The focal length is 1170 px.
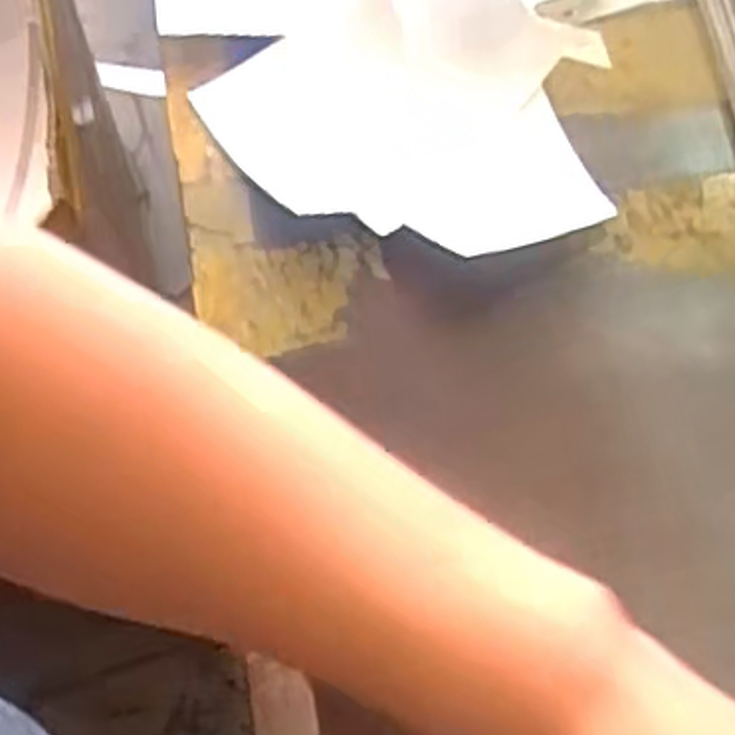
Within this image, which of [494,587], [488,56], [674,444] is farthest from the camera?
[488,56]

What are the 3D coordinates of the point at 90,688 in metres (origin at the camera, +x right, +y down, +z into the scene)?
(-0.309, 0.358, 1.290)

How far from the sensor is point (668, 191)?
0.516m

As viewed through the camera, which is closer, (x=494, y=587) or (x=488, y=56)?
(x=494, y=587)

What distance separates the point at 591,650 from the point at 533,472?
19.7 centimetres

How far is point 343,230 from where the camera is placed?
0.497 m

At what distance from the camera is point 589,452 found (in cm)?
47.3

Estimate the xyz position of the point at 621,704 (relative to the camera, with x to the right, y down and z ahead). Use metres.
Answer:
(0.059, 0.078, 0.270)

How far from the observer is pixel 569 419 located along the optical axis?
0.477 m

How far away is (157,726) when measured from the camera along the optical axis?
1272mm

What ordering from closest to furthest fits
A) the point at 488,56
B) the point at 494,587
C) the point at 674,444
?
the point at 494,587 < the point at 674,444 < the point at 488,56

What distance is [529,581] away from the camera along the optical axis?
28.5 centimetres

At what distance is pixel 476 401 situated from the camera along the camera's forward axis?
478 mm

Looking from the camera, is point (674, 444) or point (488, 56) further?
point (488, 56)

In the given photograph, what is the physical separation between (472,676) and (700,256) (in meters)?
0.294

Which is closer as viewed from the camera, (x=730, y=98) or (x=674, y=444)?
(x=674, y=444)

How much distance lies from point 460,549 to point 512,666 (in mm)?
30

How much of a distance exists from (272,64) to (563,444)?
21.6 cm

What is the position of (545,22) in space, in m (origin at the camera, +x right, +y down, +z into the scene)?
(0.083, -0.159, 0.553)

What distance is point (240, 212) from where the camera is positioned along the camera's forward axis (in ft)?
1.661

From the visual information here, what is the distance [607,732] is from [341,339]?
25.1 centimetres

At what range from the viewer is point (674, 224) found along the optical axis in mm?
511

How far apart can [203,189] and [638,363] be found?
0.202m
